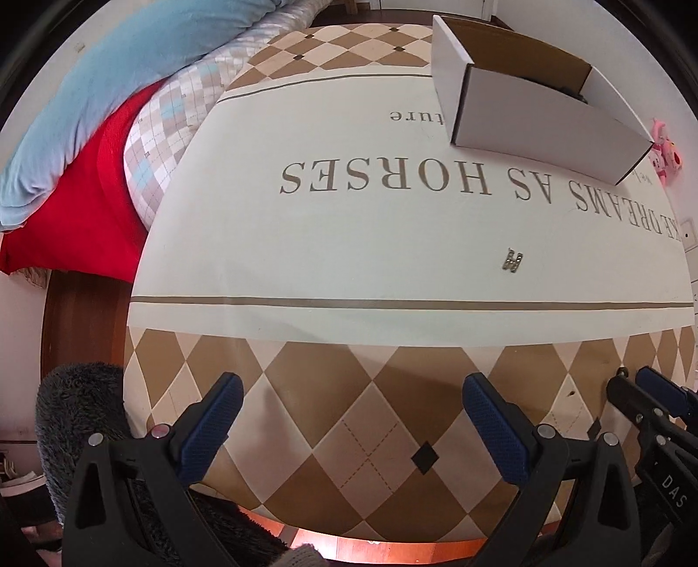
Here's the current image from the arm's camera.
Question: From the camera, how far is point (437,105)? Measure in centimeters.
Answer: About 17.5 centimeters.

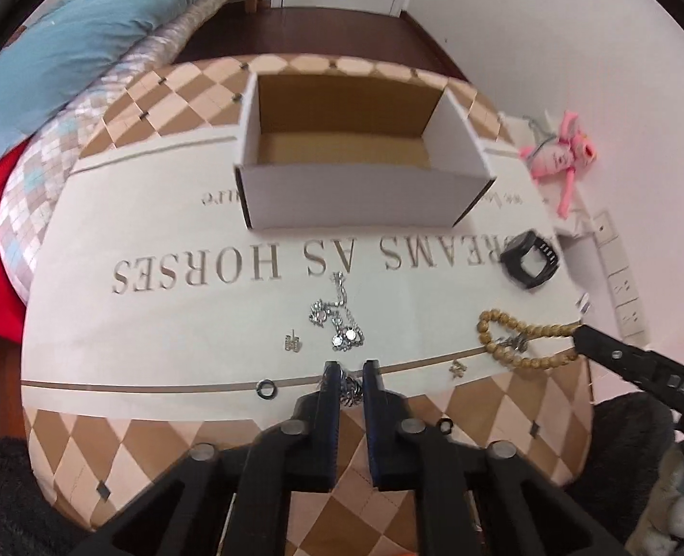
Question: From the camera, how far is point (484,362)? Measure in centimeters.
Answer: About 21.0 centimeters.

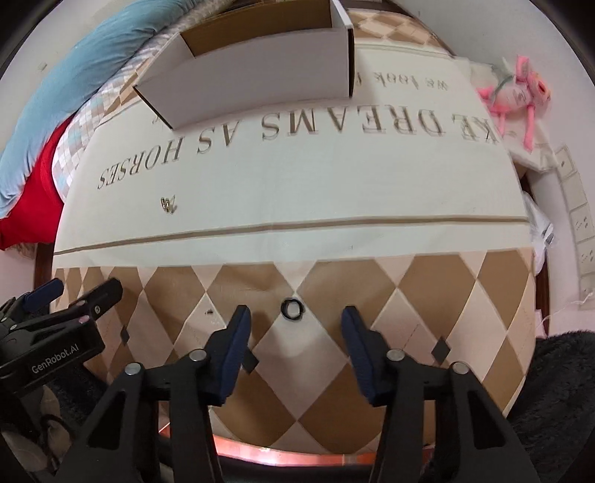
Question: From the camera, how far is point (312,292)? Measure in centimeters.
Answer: About 13.3 centimeters.

